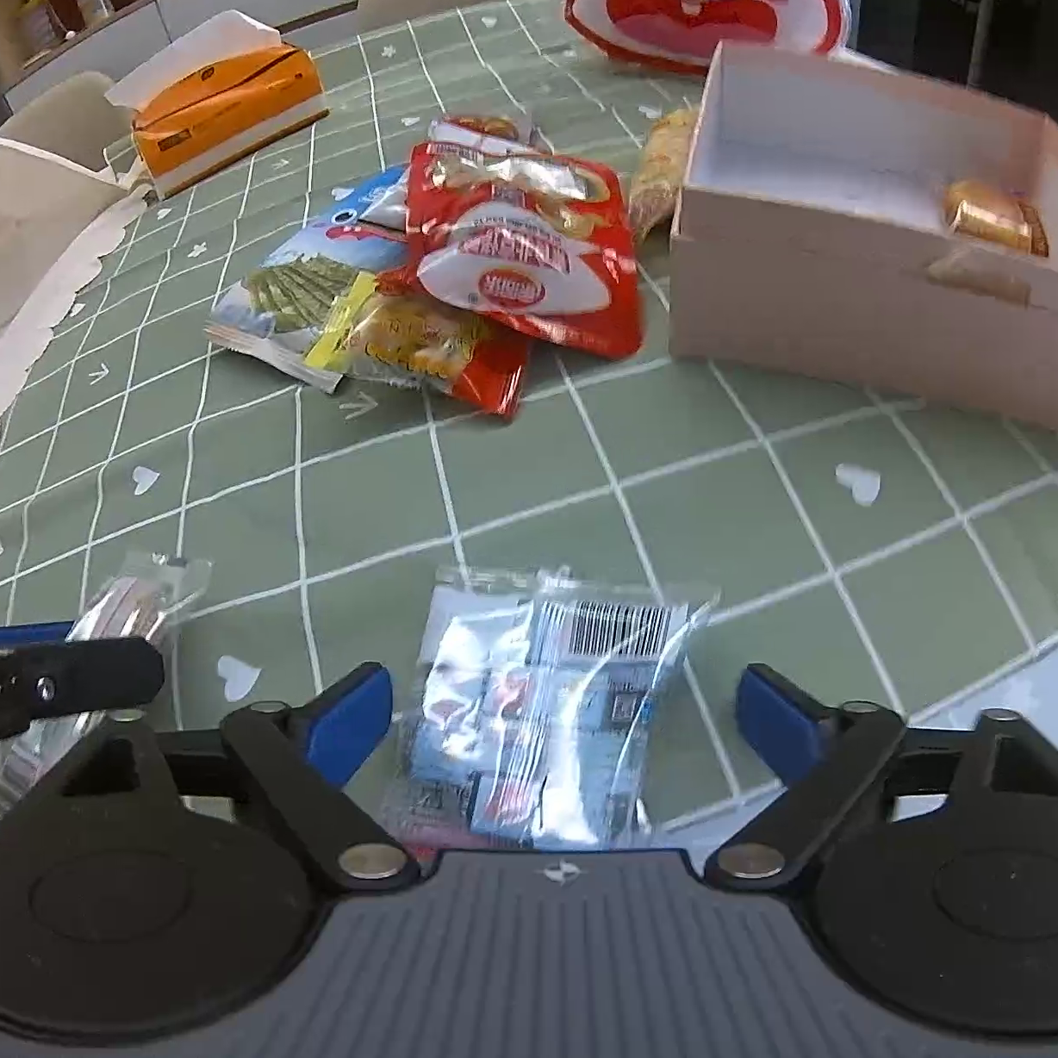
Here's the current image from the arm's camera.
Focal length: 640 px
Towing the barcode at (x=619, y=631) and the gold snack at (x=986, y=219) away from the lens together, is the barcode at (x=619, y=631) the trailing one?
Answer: yes
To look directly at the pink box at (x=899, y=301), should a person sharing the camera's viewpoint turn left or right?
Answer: right
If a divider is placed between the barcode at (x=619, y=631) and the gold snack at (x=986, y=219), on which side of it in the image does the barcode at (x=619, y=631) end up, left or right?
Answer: left
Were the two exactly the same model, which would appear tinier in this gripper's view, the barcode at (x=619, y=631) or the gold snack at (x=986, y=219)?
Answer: the gold snack
